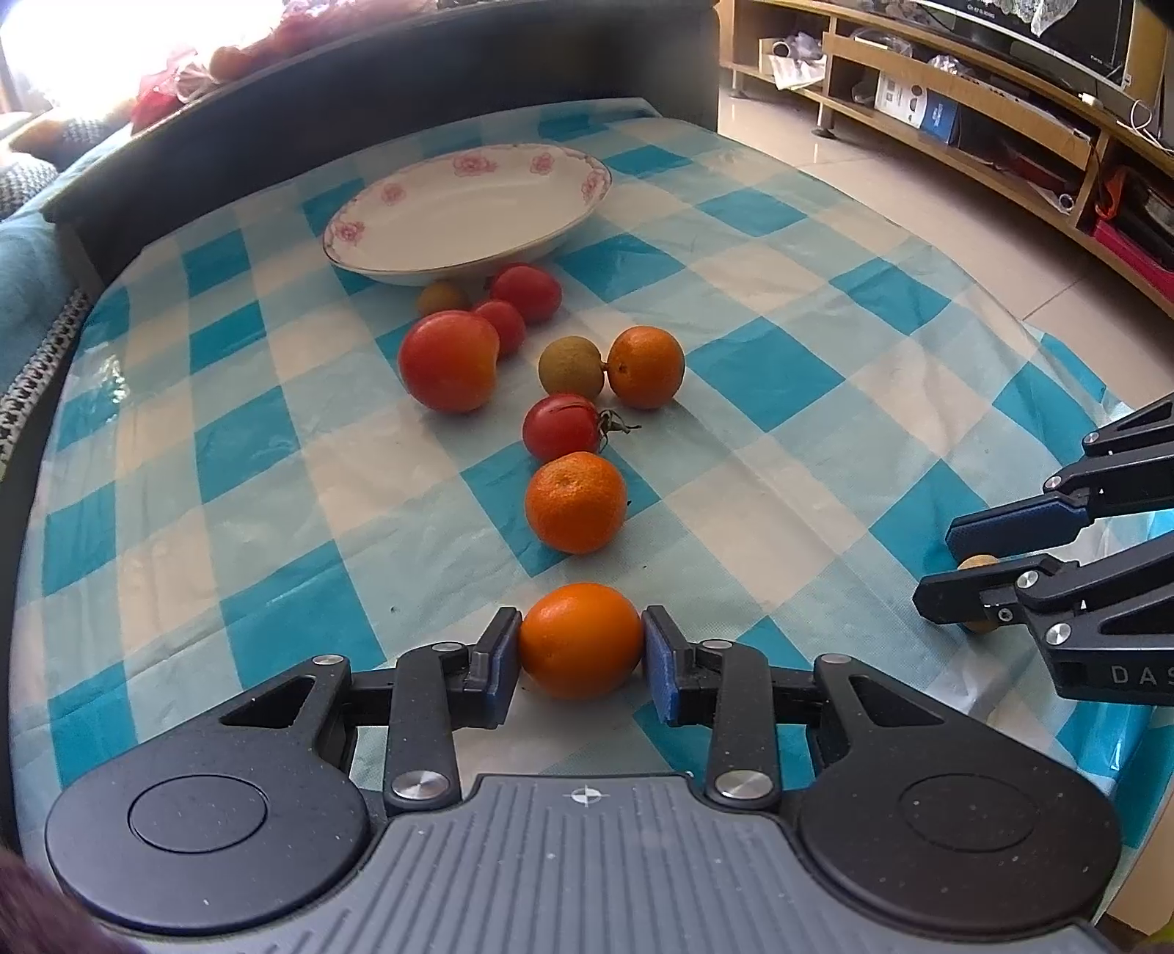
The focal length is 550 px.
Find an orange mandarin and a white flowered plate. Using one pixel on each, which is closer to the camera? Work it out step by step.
Orange mandarin: at (580, 641), depth ~ 13.5 cm
White flowered plate: at (470, 210), depth ~ 33.2 cm
Compare the depths: 13.5 < 33.2
Closer to the camera: orange mandarin
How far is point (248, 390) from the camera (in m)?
0.251
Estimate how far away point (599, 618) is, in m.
0.137
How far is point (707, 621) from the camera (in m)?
0.170
